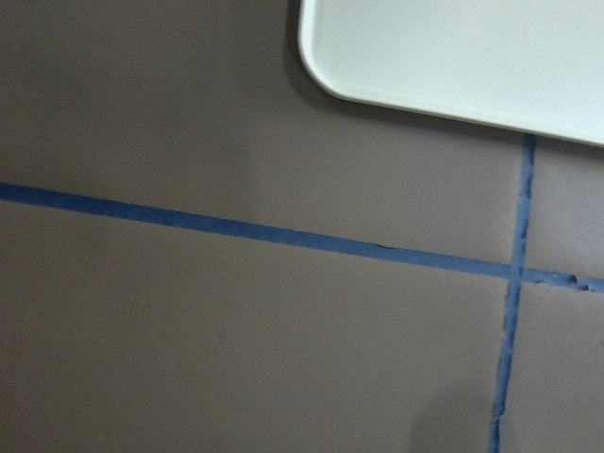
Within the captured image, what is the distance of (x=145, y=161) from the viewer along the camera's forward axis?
0.268 metres

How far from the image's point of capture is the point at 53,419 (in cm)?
26.1

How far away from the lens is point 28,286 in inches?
10.15

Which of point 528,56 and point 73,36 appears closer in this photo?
point 73,36

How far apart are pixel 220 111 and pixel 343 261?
0.408 feet

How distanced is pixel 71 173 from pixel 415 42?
23.5cm

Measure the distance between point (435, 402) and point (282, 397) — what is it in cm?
10.6

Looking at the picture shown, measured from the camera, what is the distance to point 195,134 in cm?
27.3

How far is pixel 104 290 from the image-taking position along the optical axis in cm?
26.5

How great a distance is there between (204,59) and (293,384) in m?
0.214

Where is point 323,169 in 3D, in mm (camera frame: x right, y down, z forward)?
(14, -39, 287)

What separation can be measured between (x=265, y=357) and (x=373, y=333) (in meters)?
0.073

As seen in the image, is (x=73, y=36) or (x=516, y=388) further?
(x=516, y=388)

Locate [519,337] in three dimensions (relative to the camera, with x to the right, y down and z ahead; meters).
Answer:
(0.155, 0.077, 0.313)

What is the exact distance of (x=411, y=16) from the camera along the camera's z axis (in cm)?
29.5

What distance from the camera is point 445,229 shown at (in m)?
0.302

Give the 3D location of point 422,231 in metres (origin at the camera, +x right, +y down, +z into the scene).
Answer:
(0.082, 0.002, 0.299)

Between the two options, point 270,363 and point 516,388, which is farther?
point 516,388

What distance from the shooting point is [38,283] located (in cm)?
25.9

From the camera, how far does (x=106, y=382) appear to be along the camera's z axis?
266 millimetres
